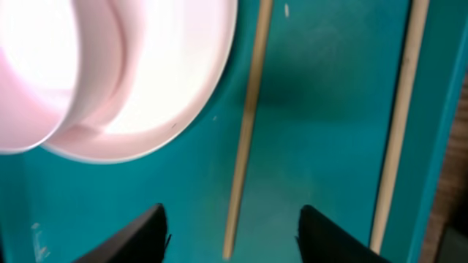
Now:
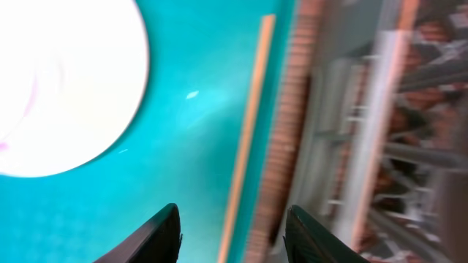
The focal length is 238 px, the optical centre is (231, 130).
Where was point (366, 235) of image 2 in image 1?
out of view
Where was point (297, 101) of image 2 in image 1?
out of view
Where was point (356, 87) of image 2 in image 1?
out of view
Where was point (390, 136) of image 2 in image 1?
out of view
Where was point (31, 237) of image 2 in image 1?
hidden
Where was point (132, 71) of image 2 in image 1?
out of view
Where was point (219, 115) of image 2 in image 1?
[356, 38]
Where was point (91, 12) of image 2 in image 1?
out of view
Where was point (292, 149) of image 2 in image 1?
out of view
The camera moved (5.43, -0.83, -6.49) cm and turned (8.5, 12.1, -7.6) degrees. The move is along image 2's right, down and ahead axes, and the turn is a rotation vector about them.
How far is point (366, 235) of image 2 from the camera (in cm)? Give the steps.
In image 1: out of view, so can't triangulate
Depth by eye ~ 20.4 cm
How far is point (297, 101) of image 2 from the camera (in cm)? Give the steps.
In image 1: out of view, so can't triangulate
Depth by eye ~ 20.8 cm
